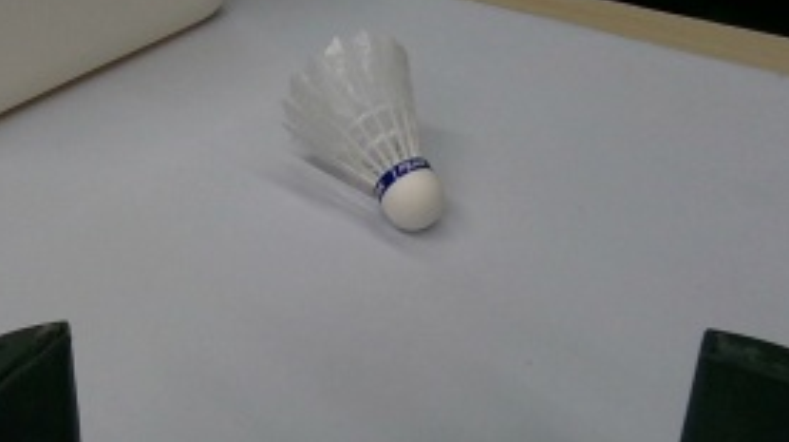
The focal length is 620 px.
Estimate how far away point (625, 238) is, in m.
0.24
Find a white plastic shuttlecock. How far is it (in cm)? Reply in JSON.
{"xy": [351, 115], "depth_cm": 25.3}
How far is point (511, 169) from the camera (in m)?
0.27
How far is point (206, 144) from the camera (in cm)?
31.5
